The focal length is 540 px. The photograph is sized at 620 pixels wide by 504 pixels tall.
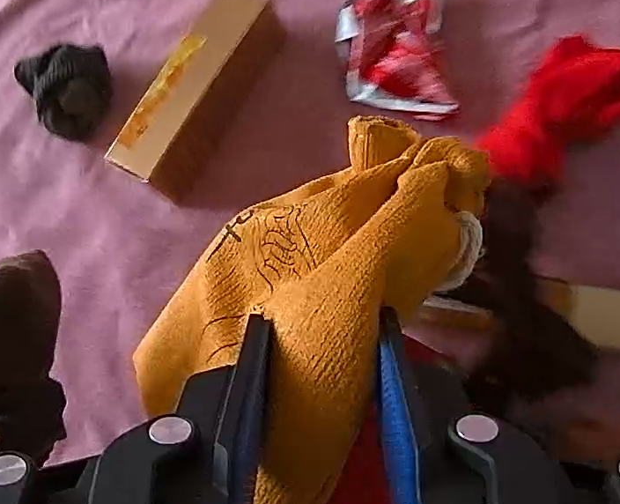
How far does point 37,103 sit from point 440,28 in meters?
0.246

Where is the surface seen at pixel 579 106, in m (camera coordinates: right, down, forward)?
(0.125, -0.065, 0.222)

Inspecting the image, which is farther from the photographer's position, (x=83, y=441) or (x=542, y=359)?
(x=83, y=441)

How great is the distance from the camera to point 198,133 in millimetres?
279

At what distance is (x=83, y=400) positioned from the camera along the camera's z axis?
11.04 inches

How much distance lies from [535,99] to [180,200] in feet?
0.629

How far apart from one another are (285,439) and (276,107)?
226 millimetres

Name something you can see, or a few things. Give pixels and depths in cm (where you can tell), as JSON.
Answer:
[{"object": "tan carton", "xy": [196, 92], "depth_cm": 26.7}, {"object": "red garment", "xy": [575, 102], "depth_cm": 22.2}, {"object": "orange drawstring pouch", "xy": [311, 269]}, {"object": "dark balled sock", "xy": [65, 85], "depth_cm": 29.4}, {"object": "dark brown cloth", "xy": [532, 315], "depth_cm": 20.0}, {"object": "torn red-and-silver wrapper", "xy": [396, 40], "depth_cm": 26.3}]

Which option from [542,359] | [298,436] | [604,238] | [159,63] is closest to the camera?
[298,436]

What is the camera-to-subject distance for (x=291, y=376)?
107mm

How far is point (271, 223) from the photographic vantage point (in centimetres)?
15.3

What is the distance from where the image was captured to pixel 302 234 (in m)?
0.147

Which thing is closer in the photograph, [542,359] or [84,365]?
[542,359]

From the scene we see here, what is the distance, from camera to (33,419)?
0.158 m

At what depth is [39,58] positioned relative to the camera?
298mm

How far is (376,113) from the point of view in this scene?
27.8 centimetres

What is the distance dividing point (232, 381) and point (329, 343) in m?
0.025

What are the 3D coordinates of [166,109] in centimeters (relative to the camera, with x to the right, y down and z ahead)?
(-7.6, -7.3, 26.9)
